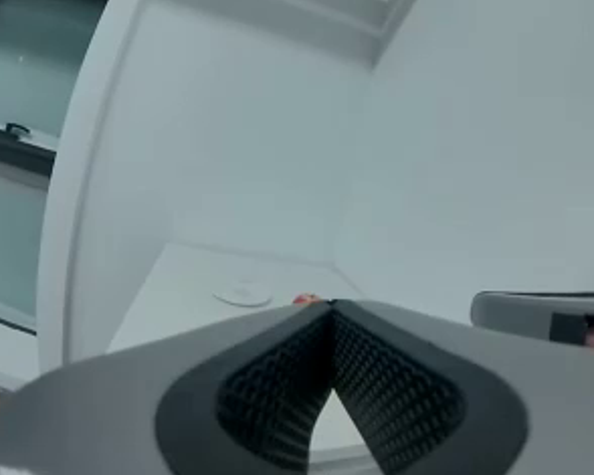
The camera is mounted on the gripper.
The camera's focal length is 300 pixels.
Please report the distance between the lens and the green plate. I can't spot any green plate.
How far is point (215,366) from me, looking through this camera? 79 millimeters
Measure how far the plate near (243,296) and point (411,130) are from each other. 654 millimeters
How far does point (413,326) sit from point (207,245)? 1055 millimeters
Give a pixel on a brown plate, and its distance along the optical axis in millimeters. The camera can't see the brown plate from here.
